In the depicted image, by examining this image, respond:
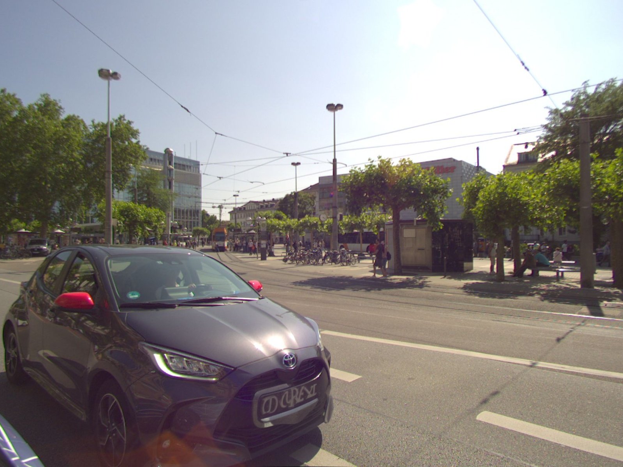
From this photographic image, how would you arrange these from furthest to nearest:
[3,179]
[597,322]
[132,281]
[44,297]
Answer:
[3,179] > [44,297] > [597,322] > [132,281]

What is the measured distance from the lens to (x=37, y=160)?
37.6 meters

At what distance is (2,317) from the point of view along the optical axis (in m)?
8.50

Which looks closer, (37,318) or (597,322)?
(37,318)

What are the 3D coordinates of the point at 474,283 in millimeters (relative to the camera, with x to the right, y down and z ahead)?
(7070, 2128, 16946)

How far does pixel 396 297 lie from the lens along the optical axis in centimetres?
1303

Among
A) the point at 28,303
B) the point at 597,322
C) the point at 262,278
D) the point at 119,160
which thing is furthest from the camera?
the point at 119,160

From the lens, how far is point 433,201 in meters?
19.5

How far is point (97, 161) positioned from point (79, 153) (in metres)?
7.72

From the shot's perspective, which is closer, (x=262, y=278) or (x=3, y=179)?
(x=262, y=278)

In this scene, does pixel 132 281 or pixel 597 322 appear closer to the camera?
pixel 132 281

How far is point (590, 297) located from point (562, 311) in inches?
135

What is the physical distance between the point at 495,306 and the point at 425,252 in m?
9.68

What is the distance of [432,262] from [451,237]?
165 centimetres

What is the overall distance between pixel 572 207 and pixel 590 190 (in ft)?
6.47

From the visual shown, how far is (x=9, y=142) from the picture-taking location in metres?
38.2

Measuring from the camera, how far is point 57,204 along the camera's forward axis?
40113 mm

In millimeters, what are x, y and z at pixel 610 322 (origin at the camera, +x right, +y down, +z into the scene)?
(6773, 1955, 8903)

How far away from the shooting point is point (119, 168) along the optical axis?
47.5m

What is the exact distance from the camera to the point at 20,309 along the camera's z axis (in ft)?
31.4

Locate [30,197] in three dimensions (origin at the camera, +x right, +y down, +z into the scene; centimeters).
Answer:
(-2768, -351, 3797)

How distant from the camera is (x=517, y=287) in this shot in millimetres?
15477

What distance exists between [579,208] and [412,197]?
637cm
